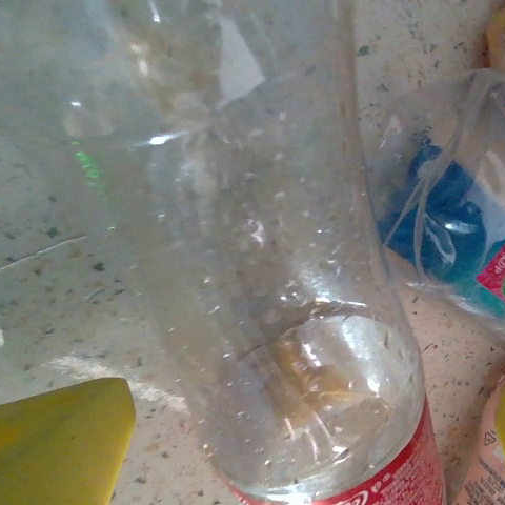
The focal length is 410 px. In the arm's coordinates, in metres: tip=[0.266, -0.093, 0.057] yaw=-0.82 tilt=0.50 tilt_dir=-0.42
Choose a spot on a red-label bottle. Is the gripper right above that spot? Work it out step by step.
Red-label bottle: pixel (323, 421)
Where the gripper would land: (311, 401)
Gap right in the picture: about 0.002 m
Gap up in the picture: about -0.004 m
Picture right, in the arm's axes = (cos(yaw), sin(yaw)) = (cos(-0.82), sin(-0.82)) = (0.682, -0.731)
Picture up, in the arm's axes = (-sin(yaw), cos(yaw)) = (0.731, 0.682)
Move = gap right * picture right + gap up * picture up = 0.002 * (0.682, -0.731) + (-0.004) * (0.731, 0.682) = (-0.002, -0.004) m
New position = tip + move = (0.266, -0.093) + (-0.002, -0.004) = (0.264, -0.097) m
Distance to move = sqrt((-0.002)^2 + (-0.004)^2) = 0.004 m
Lined up (within 0.02 m)? 0.004 < 0.02, so yes
